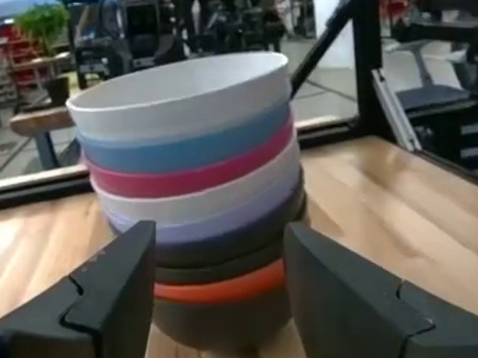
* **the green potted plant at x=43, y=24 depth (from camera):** 198.4 cm
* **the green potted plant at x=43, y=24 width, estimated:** 20.1 cm
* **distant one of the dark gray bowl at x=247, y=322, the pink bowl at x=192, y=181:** the dark gray bowl
